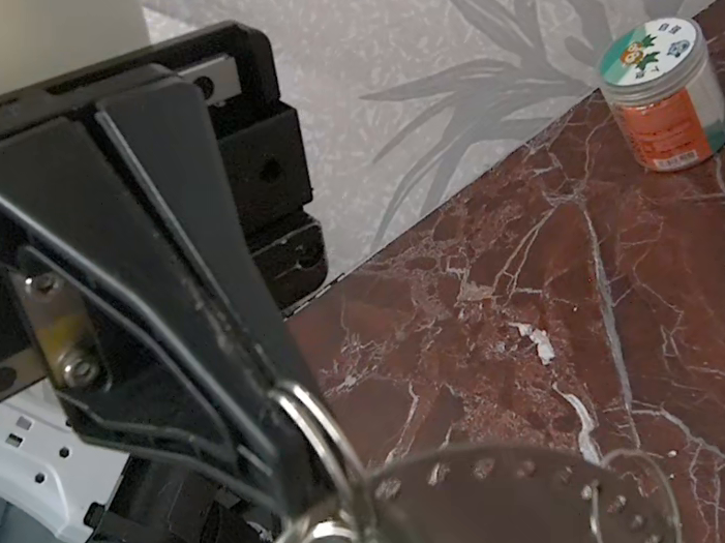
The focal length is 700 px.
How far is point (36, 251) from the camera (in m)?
0.12
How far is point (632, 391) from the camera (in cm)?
46.6
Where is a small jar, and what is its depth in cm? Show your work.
Location: (656, 74)
Opposite edges: (640, 25), (685, 167)
Apparent size = √((685 − 640)² + (167 − 25)²) = 149 px
Physical size ≈ 11.3 cm
Distance = focal length × physical size ÷ apparent size = 700 × 11.3 ÷ 149 = 53.1 cm
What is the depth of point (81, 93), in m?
0.14
